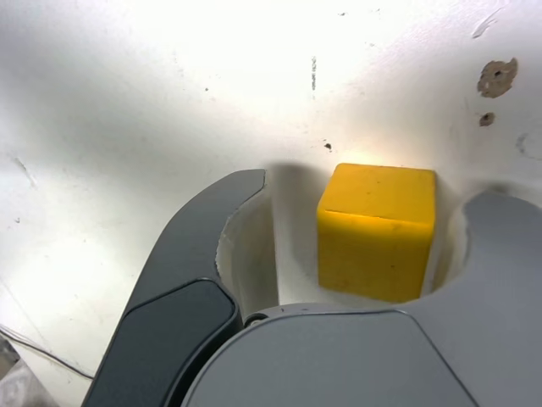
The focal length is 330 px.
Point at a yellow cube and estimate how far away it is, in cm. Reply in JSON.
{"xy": [375, 215], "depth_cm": 11.4}
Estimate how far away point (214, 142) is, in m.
0.169
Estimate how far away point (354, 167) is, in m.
0.144
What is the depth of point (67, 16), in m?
0.161
